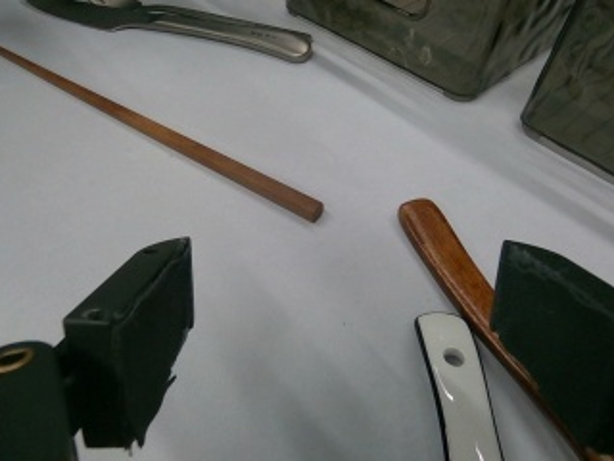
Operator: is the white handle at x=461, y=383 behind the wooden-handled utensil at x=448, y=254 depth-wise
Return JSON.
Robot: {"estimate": false}
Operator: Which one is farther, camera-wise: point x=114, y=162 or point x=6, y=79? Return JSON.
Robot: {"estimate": "point x=6, y=79"}
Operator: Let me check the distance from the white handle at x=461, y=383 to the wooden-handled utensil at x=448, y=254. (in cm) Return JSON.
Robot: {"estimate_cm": 5}
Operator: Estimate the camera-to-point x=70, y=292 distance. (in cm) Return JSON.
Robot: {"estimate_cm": 15}
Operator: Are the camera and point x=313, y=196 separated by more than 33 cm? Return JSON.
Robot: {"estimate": false}
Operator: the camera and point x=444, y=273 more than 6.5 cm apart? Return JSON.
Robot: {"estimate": true}
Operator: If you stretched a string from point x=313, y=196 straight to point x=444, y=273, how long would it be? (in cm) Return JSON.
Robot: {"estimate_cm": 6}
